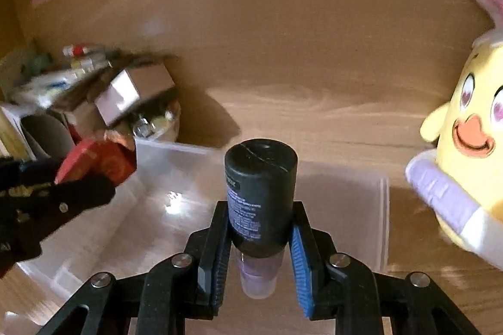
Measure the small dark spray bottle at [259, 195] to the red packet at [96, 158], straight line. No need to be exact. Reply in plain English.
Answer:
They're about 115 mm apart.
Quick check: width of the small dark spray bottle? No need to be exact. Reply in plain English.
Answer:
About 24 mm across.
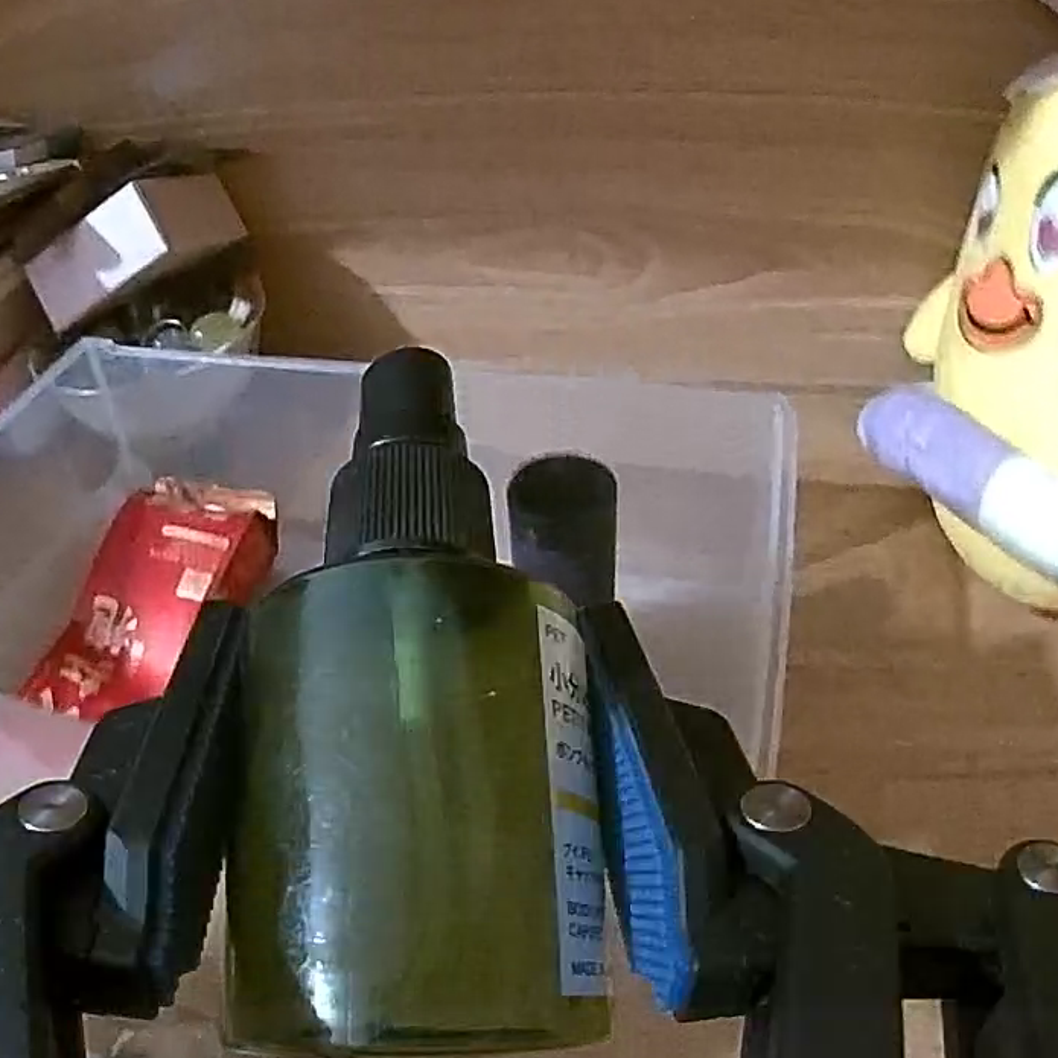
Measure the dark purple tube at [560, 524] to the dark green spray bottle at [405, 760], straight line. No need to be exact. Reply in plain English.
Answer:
They're about 131 mm apart.
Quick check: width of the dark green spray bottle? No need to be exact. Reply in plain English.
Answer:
About 37 mm across.
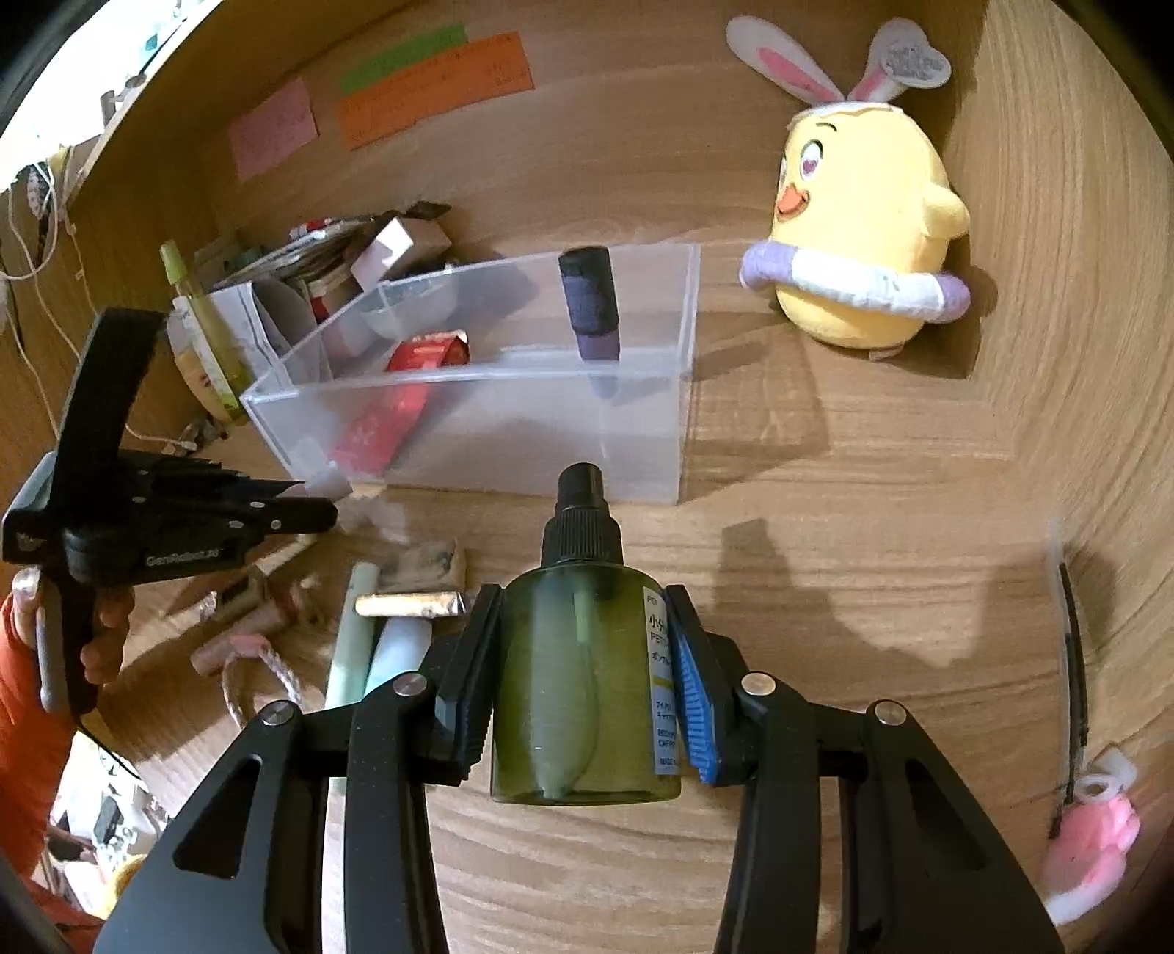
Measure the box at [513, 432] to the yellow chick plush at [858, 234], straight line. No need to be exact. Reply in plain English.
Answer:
They're about 217 mm apart.
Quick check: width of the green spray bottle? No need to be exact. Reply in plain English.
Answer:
About 37 mm across.
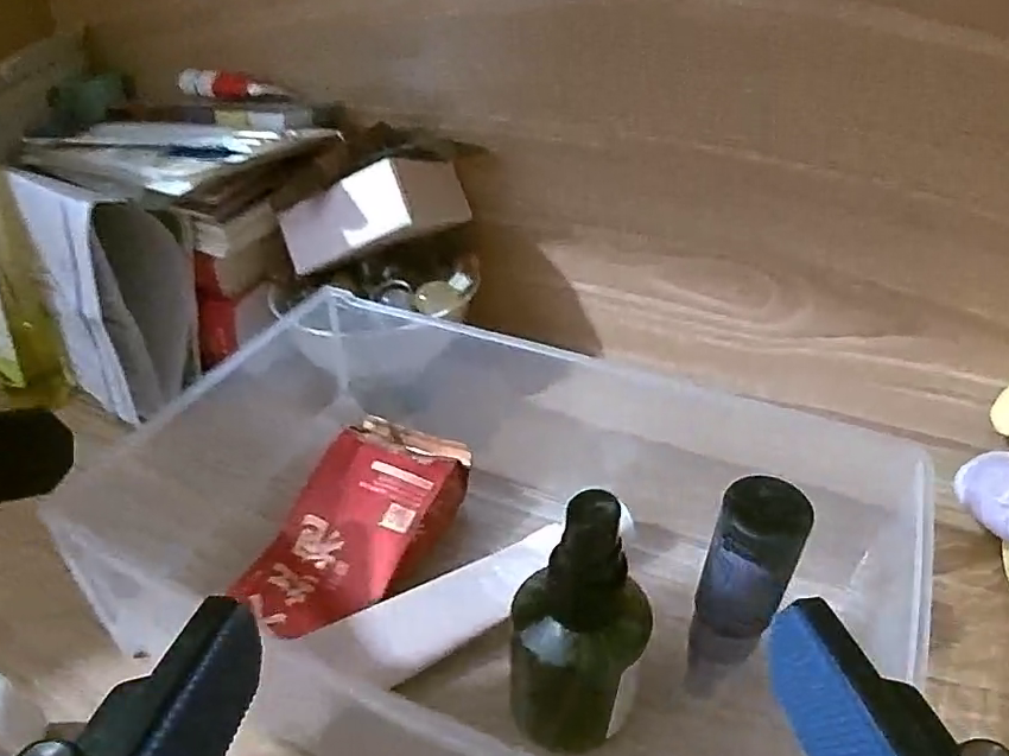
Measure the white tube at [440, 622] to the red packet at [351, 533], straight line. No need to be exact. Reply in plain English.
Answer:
They're about 53 mm apart.
